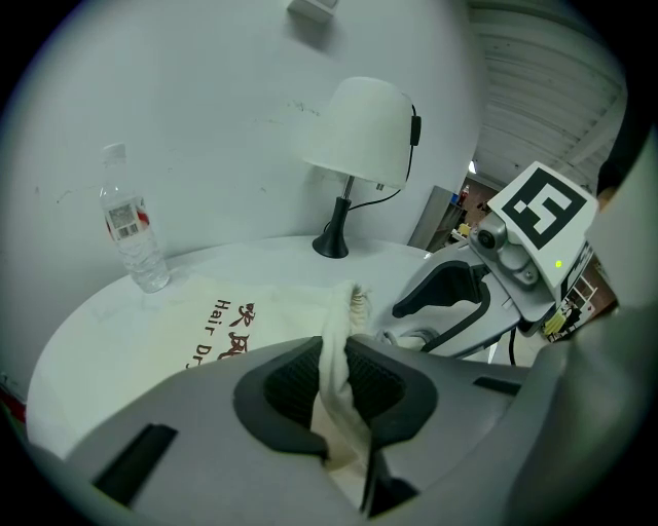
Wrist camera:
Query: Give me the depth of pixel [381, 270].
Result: 38.7 centimeters
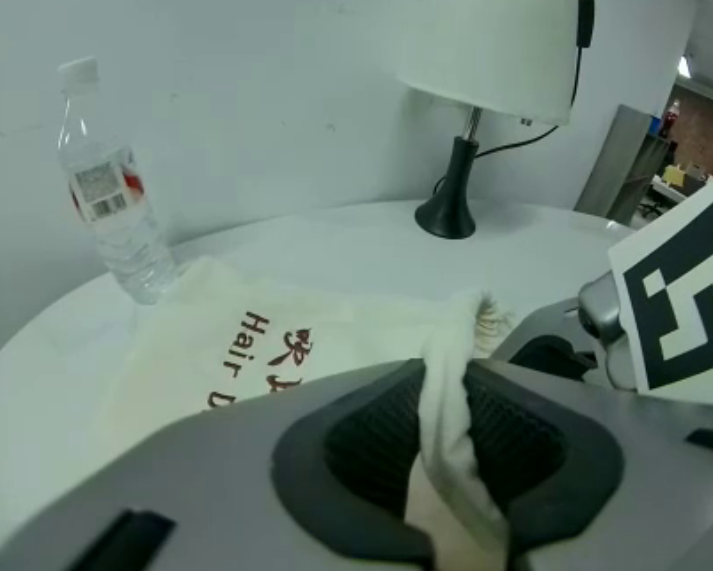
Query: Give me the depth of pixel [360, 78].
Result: 28.4 centimeters
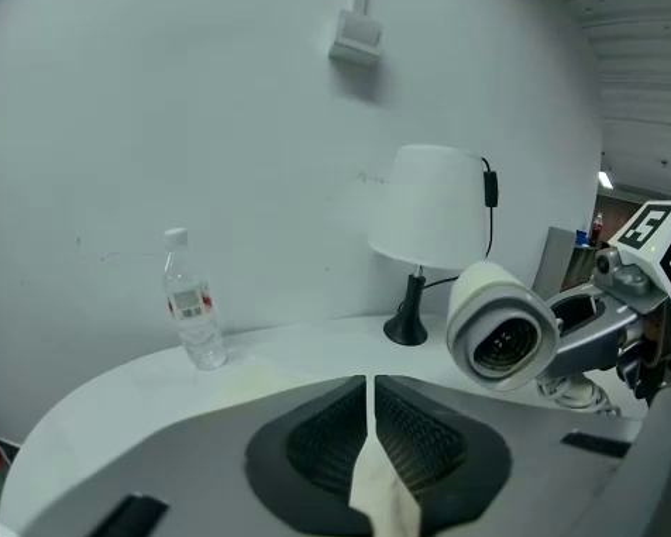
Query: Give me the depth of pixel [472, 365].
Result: 10.3 centimeters
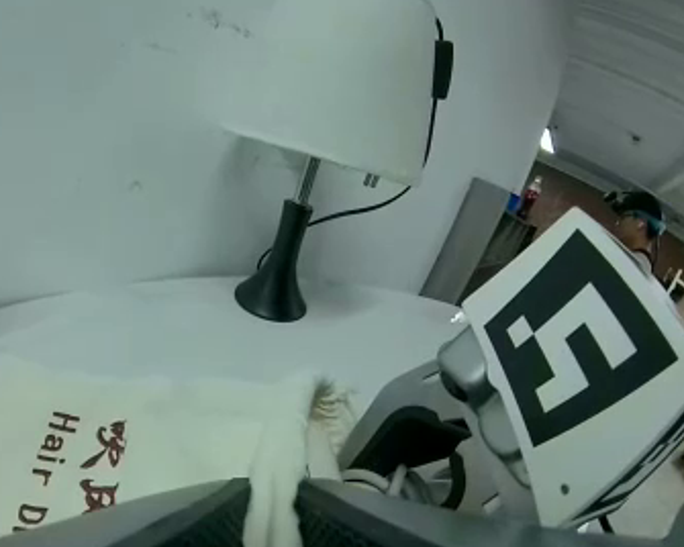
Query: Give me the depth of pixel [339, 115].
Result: 23.4 centimeters
